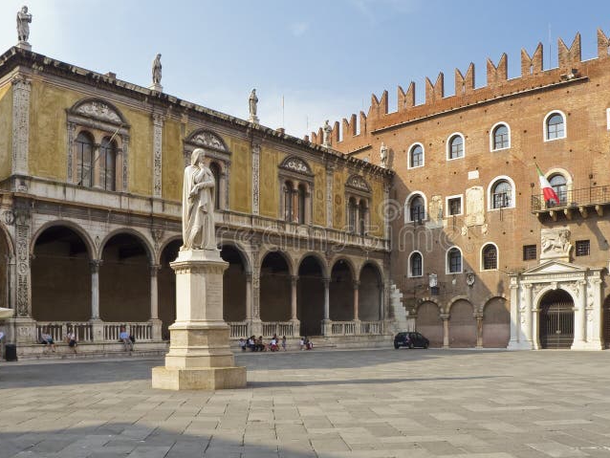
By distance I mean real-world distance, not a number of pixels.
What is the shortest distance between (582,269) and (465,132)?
9.11 metres

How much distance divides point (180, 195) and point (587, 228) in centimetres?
1769

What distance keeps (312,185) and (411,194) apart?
252 inches

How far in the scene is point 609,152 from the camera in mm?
29891

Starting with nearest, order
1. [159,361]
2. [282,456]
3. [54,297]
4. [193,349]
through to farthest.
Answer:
[282,456] < [193,349] < [159,361] < [54,297]

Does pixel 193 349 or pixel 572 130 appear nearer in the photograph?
pixel 193 349

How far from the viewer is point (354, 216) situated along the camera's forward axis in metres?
35.8

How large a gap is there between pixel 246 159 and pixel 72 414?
2152 cm

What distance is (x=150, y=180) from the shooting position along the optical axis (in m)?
26.2

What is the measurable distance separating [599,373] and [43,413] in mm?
12223

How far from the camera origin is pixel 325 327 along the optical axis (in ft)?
107

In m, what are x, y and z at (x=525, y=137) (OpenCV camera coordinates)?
(10.52, -4.38, 32.58)

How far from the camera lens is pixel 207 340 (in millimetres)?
12065

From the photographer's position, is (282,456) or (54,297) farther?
(54,297)

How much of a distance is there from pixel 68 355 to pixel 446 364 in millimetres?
11711

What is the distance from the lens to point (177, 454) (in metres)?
6.47

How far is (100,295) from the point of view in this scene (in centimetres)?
2805

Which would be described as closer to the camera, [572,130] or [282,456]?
[282,456]

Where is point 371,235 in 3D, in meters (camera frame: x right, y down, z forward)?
(3.52, 0.35, 36.46)

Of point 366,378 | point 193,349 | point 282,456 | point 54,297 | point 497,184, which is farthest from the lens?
point 497,184

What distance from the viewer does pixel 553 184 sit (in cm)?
3175

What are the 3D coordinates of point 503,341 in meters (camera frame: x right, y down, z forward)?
(9.49, 5.40, 32.74)

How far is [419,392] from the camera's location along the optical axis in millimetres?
11557
